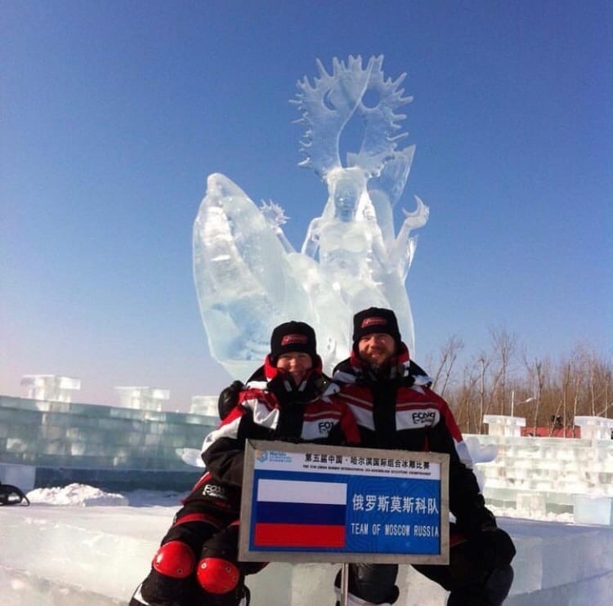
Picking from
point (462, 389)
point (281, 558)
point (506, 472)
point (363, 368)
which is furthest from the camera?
point (462, 389)

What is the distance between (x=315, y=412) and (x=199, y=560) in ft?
1.99

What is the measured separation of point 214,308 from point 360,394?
25.2 feet

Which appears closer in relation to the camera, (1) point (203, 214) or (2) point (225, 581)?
(2) point (225, 581)

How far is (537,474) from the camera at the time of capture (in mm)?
12680

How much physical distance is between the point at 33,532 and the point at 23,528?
0.06 meters

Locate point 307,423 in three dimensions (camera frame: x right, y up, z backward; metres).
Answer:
(0.00, -0.40, -2.37)

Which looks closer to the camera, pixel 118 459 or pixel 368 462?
pixel 368 462

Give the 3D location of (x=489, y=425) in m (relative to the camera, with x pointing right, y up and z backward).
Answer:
(3.67, -2.46, -14.13)

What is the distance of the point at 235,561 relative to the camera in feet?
6.77

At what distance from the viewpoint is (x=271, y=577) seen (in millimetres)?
2729

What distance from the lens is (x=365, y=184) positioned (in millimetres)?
10367

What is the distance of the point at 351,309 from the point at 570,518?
475 cm

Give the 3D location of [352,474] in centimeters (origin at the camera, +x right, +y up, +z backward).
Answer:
(14, -52, -214)

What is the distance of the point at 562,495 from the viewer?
11.8 m

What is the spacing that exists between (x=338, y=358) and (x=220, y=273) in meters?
2.13

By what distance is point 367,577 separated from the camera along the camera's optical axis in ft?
7.55

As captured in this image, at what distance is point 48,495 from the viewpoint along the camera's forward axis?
8.51 m

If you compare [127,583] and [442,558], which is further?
[127,583]

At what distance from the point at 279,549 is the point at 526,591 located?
1.65 m

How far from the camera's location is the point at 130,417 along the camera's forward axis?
11156mm

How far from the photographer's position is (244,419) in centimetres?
237

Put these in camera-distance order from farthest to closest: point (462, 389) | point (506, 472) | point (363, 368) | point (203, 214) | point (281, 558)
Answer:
point (462, 389) > point (506, 472) > point (203, 214) > point (363, 368) > point (281, 558)
